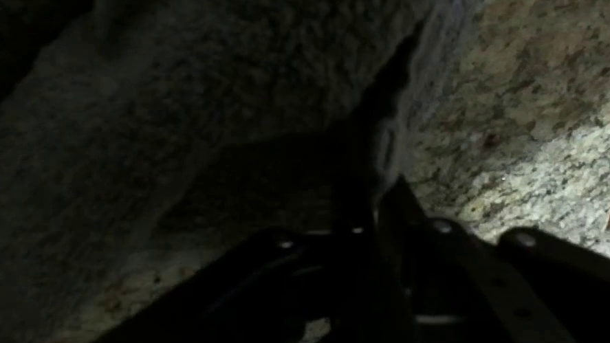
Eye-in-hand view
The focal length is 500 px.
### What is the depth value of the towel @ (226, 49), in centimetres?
11.4 centimetres.

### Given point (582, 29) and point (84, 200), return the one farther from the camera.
Point (582, 29).

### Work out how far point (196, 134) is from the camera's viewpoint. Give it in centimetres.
12.3 centimetres.

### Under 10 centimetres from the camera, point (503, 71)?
Nope.

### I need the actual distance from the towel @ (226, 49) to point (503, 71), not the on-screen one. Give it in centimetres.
18.9 centimetres.

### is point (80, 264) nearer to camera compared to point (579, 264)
Nope.

